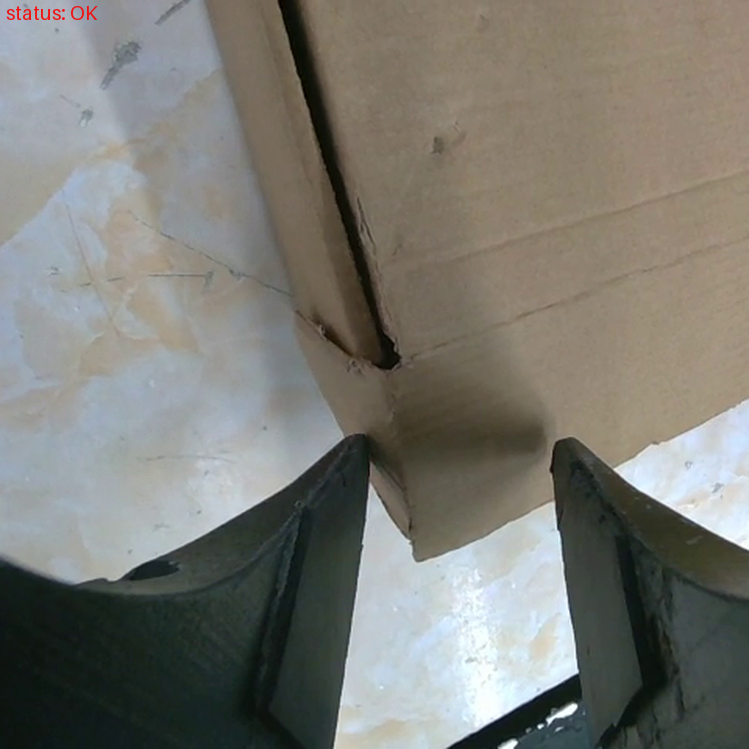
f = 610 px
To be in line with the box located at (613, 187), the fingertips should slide 3.4cm to the right.
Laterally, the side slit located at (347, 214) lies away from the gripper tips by 2.4cm to the left.
